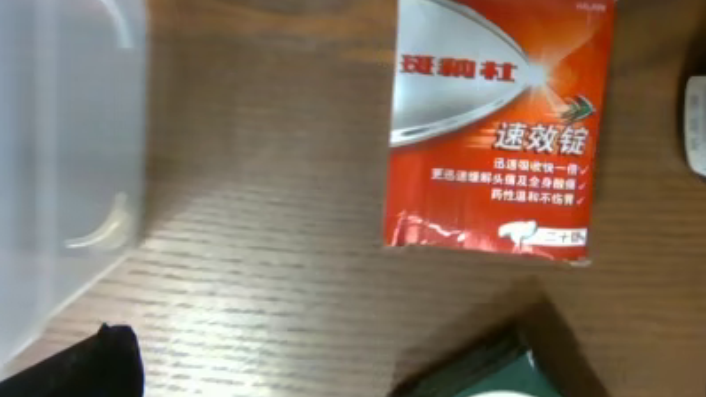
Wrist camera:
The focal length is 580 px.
In this wrist-cam shot, should you move up or down to point straight at the container located at (x=6, y=23)?
Answer:
up
If I wanted my jaws lined up with the container located at (x=6, y=23), how far would I slide sideways in cm? Number only. Count right as positive.
Answer:
-15.3
How far to go forward till I'm level with the container located at (x=6, y=23) in cm? Number only.
Answer:
13.7
